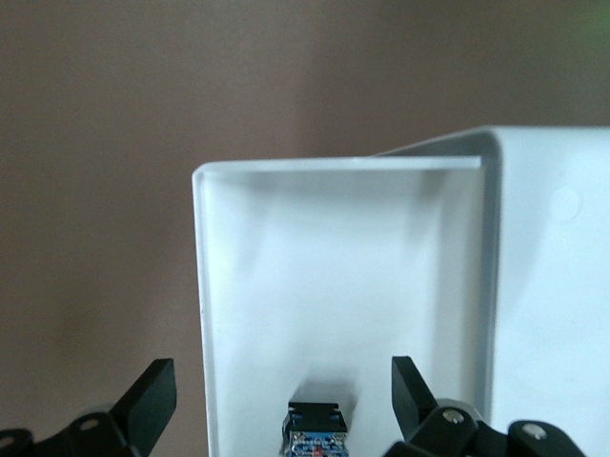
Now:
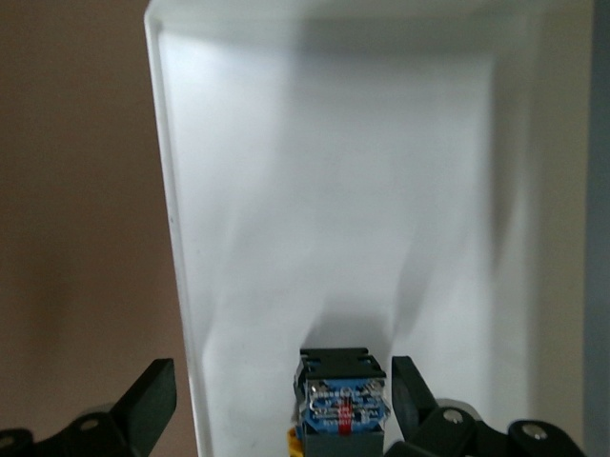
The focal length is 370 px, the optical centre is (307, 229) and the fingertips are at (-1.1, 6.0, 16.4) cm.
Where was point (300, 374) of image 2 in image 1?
[287, 424]
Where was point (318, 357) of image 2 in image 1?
[301, 411]
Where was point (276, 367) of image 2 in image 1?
[271, 414]
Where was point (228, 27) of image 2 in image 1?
[250, 178]
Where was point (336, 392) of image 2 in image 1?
[311, 441]
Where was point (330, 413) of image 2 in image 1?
[306, 455]
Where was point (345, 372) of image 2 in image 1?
[318, 427]
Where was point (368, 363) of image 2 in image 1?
[336, 418]
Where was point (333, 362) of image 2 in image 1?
[311, 416]
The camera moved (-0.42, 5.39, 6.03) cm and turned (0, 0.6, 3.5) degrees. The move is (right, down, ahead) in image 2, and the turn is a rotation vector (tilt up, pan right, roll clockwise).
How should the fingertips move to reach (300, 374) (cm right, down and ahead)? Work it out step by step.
Match in image 1: (287, 424)
Lens distortion: small
Corrected for the turn = (287, 424) rotated by (0, -0.6, -3.5) degrees = (295, 425)
Parallax in y = 425 − 374 = 51 px
Pixels from centre = 425 − 229 = 196 px
Depth = (focal length × move down − pixels from centre × move ahead) / parallax = (370 × 5.39 − 196 × 6.03) / 51 = (1994.3 − 1181.88) / 51 = 812.42 / 51 = 15.9 cm
Right of the camera = (x − centre x) × depth / focal length = (300 − 307) × 15.9 / 370 = -0.3 cm
Down from the camera = (y − centre y) × depth / focal length = (374 − 229) × 15.9 / 370 = 6.2 cm
Offset = (right, down, depth) − fingertips = (-0.3, 6.2, 15.9) − (-1.1, 6.0, 16.4) = (0.8, 0.2, -0.5) cm
Between the fingers? yes
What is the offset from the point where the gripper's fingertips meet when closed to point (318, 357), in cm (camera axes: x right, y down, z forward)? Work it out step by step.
Match in image 1: (301, 411)
Lens distortion: small
Corrected for the turn = (301, 411) rotated by (0, -0.6, -3.5) degrees = (308, 411)
Parallax in y = 411 − 357 = 54 px
Pixels from centre = 411 − 229 = 182 px
Depth = (focal length × move down − pixels from centre × move ahead) / parallax = (370 × 5.39 − 182 × 6.03) / 54 = (1994.3 − 1097.46) / 54 = 896.84 / 54 = 16.6 cm
Right of the camera = (x − centre x) × depth / focal length = (318 − 307) × 16.6 / 370 = 0.5 cm
Down from the camera = (y − centre y) × depth / focal length = (357 − 229) × 16.6 / 370 = 5.7 cm
Offset = (right, down, depth) − fingertips = (0.5, 5.7, 16.6) − (-1.1, 6.0, 16.4) = (1.6, -0.3, 0.2) cm
Between the fingers? yes
